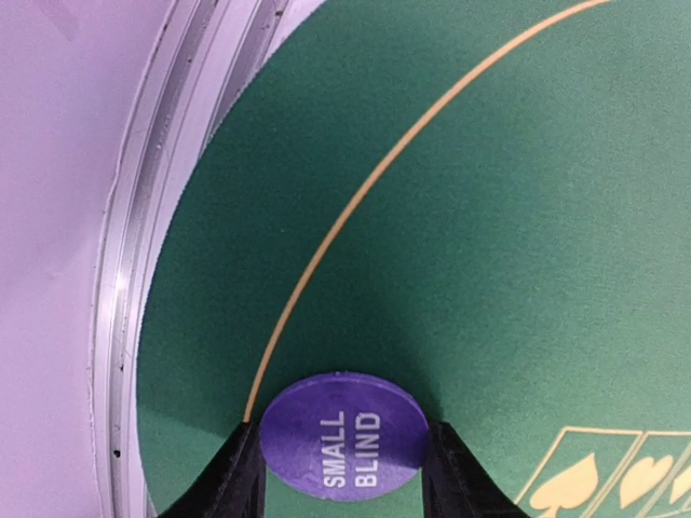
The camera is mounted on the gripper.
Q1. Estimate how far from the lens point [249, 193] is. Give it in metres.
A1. about 0.082 metres

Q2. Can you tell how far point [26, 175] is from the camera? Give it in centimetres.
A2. about 8.4 centimetres

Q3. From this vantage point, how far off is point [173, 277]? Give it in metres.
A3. about 0.087 metres

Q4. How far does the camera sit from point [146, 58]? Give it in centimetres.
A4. about 11.8 centimetres

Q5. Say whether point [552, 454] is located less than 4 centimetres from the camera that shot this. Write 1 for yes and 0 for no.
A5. 0

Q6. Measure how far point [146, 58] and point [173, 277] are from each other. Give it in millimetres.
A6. about 96 millimetres

